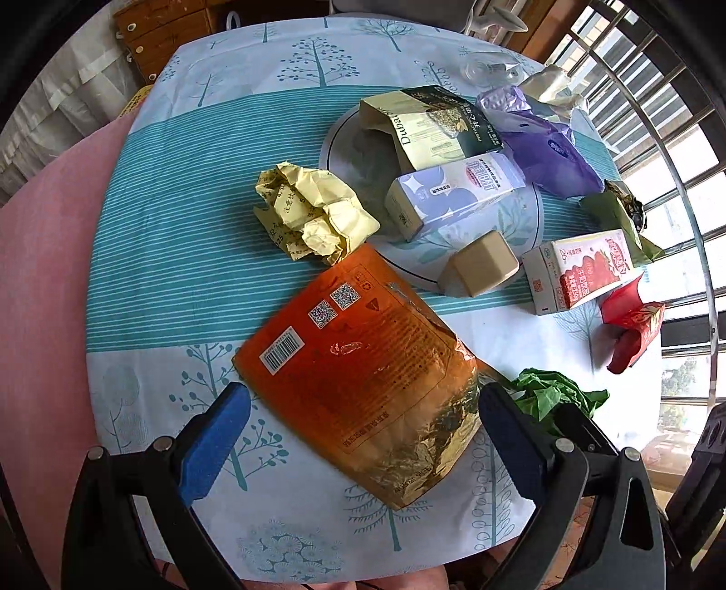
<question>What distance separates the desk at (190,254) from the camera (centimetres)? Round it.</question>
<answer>around 17 centimetres</answer>
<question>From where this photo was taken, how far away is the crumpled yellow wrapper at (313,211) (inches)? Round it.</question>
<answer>around 6 inches</answer>
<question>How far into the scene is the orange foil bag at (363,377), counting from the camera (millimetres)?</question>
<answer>around 161 millimetres</answer>
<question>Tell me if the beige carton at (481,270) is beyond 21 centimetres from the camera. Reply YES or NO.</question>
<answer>NO</answer>
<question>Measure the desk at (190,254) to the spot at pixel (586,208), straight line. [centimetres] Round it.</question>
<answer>around 38 centimetres</answer>
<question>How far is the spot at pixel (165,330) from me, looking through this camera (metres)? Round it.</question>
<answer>around 0.16 metres</answer>
